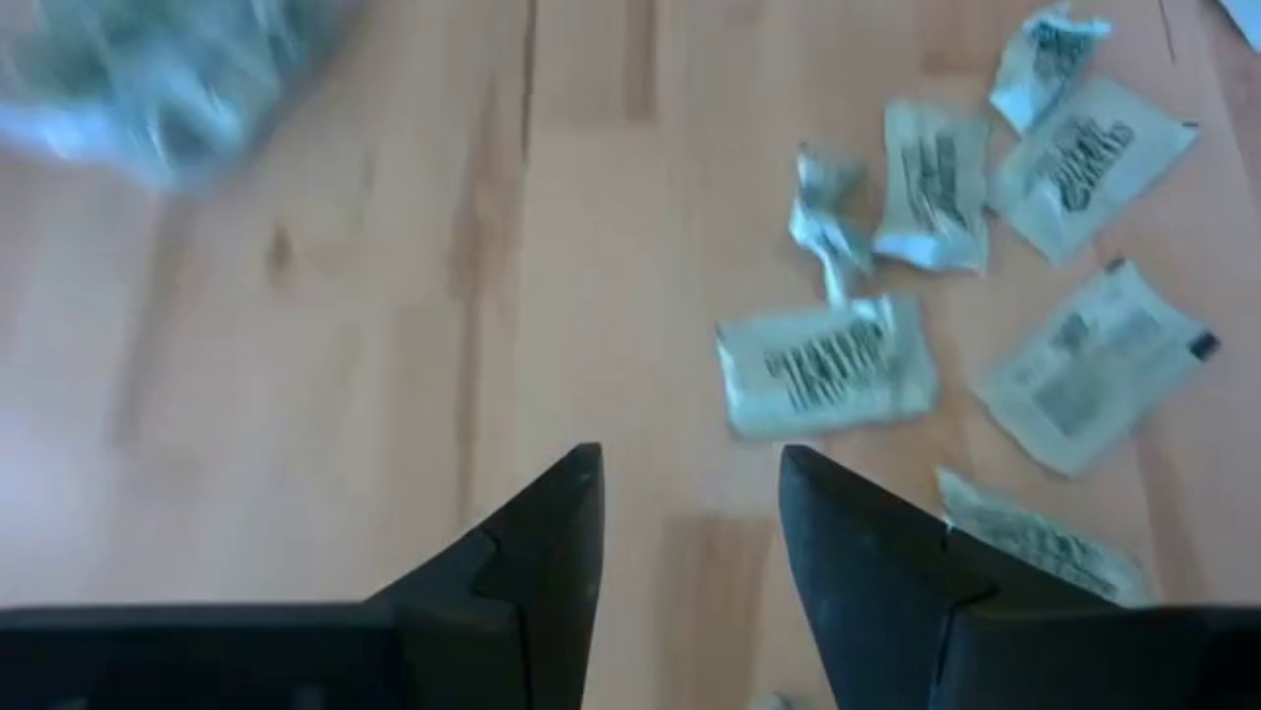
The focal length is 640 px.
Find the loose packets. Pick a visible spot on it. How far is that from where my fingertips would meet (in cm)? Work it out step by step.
Where the fingertips would meet: at (695, 473), depth ≈ 11.0 cm
Loose packets: at (822, 369), depth ≈ 18.1 cm
Ahead = object depth - fingertip depth = 18.1 - 11.0 = 7.1 cm
Right of the fingertips ≈ 4.3 cm
Down from the fingertips ≈ -1.7 cm
Total distance = sqrt(ahead^2 + right^2 + down^2) = sqrt(7.1^2 + 4.3^2 + (-1.7)^2) = 8.5 cm
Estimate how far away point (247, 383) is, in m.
0.20
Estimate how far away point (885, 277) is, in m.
0.19
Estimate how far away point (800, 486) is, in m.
0.09
